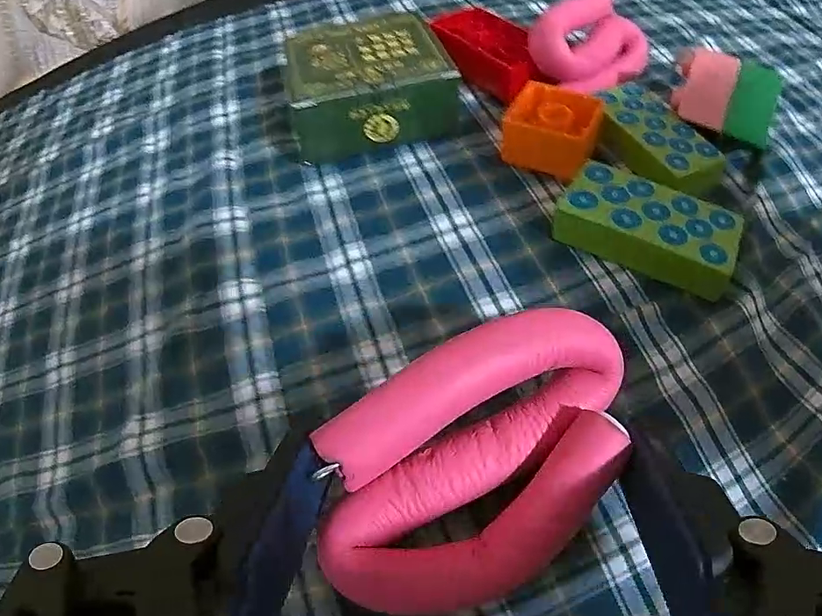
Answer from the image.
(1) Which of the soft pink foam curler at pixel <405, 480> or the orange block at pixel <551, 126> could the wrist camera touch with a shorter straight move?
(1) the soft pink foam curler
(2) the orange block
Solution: 1
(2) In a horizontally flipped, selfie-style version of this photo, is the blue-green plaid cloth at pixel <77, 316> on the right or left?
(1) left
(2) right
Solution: 2
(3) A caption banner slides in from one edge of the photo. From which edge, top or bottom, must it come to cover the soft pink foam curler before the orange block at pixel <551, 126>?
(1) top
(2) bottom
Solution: 2
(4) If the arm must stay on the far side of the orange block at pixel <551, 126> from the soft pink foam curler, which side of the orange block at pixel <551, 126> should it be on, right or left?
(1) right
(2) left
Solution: 1
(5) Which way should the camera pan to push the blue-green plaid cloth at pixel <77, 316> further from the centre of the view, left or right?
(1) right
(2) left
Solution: 1
